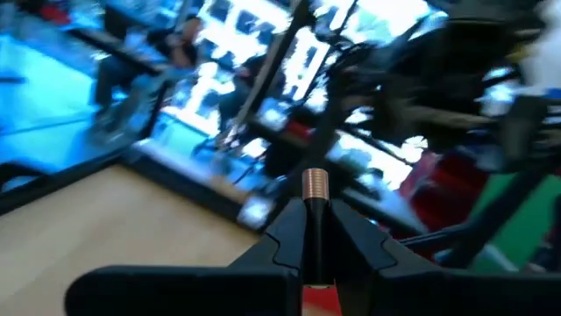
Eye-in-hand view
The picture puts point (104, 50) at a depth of 1.588 metres.
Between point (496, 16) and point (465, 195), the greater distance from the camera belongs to point (465, 195).
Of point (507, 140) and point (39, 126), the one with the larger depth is point (39, 126).
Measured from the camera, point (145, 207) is 0.508 metres away.
